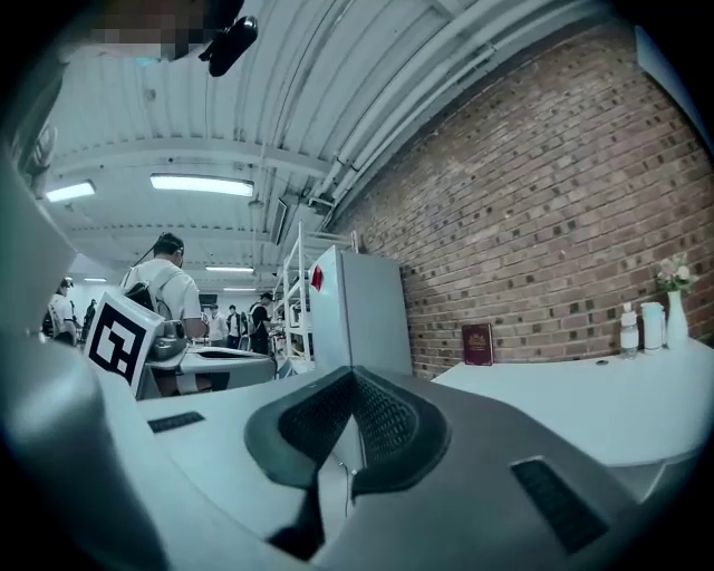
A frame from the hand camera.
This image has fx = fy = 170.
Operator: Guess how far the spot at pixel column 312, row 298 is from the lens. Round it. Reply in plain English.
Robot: 1.3 m from the camera.
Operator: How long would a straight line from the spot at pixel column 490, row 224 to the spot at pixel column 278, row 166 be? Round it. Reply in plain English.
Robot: About 2.0 m.
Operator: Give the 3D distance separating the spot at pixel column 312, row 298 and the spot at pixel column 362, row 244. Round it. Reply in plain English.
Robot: Close to 0.9 m.
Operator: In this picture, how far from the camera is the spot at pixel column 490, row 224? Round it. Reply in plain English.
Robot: Roughly 0.8 m.
